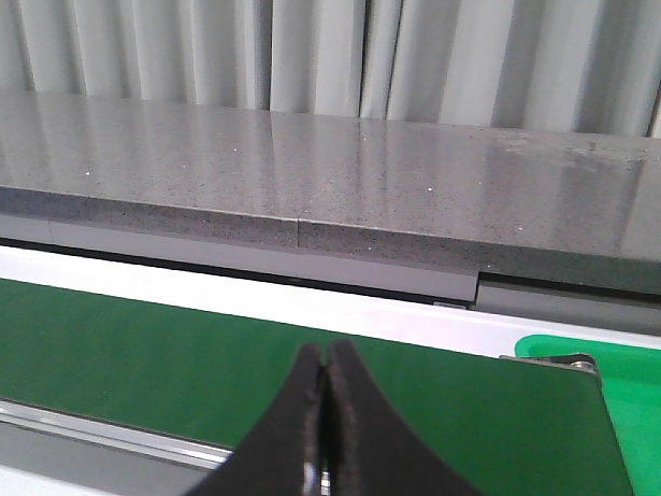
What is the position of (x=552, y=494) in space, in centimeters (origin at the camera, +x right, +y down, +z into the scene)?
(13.5, 14.9, 32.8)

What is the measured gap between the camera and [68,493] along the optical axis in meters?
0.40

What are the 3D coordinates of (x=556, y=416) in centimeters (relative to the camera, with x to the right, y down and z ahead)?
(16.2, 12.1, 38.8)

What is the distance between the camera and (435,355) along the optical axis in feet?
1.47

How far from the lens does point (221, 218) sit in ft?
2.19

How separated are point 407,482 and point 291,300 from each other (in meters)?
0.59

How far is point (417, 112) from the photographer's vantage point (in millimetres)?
1197

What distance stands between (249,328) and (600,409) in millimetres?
286

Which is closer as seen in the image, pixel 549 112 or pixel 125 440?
pixel 125 440

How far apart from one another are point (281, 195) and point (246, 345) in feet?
1.03

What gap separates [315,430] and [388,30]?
3.752 feet

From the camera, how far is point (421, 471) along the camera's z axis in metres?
0.07

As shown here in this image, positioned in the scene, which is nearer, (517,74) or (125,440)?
(125,440)

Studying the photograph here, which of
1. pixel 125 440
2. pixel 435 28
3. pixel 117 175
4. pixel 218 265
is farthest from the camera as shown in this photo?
pixel 435 28

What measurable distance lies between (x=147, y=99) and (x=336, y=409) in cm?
136.9

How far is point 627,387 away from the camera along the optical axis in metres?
0.53

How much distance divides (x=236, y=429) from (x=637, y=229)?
546 mm

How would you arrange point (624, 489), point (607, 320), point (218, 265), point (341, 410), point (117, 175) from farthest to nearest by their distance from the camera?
point (117, 175)
point (218, 265)
point (607, 320)
point (624, 489)
point (341, 410)

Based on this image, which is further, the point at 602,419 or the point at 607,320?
the point at 607,320

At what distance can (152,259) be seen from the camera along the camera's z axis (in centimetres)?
73.2

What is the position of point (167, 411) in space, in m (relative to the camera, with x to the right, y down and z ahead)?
(-0.117, 0.117, 0.381)

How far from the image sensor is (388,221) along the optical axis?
2.153 feet

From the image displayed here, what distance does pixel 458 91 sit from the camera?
116.5 cm
